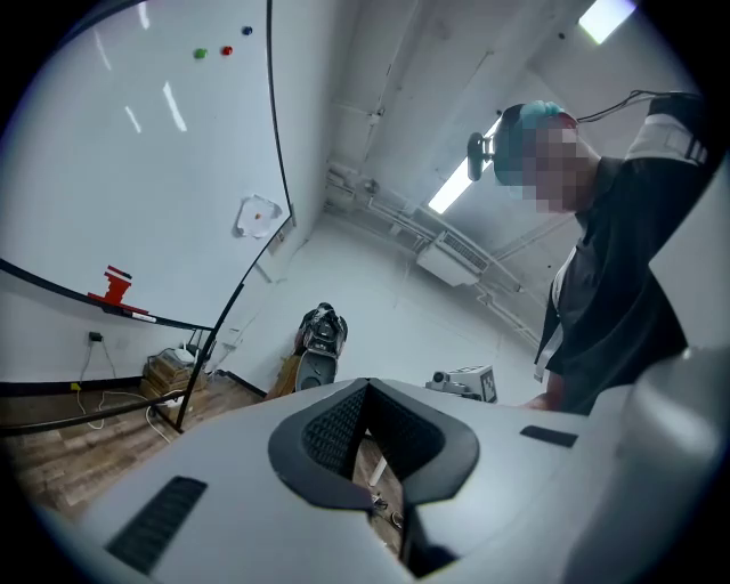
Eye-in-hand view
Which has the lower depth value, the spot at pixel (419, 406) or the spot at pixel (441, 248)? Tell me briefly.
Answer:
I'd say the spot at pixel (419, 406).
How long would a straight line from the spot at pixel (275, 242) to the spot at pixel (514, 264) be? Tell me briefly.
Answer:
Just about 3.61 m.
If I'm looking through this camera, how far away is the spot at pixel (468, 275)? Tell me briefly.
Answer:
About 2.58 m.
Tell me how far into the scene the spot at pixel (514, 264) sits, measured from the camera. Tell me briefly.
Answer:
I'd estimate 2.30 m.
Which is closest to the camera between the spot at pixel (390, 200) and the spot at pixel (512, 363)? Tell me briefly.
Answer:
the spot at pixel (390, 200)
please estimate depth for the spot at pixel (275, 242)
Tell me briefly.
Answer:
About 1.94 m from the camera.
